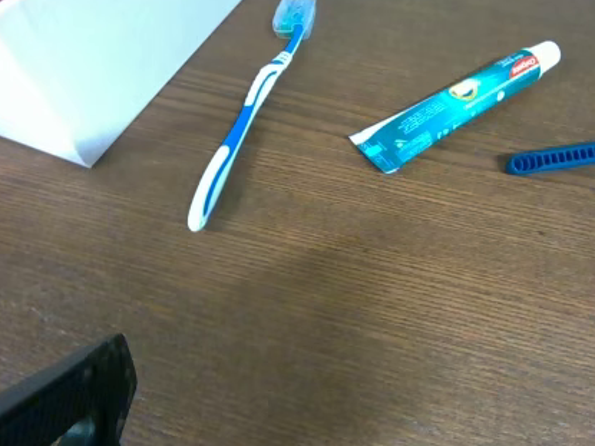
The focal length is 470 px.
Input: Could you check whether the gripper is right or left of the blue toothbrush seen at (251, 103) in this image?
Output: right
Input: Which side should the toothpaste tube seen at (453, 108) be moved toward, right or left in this photo, to come in line with the gripper?
Output: left
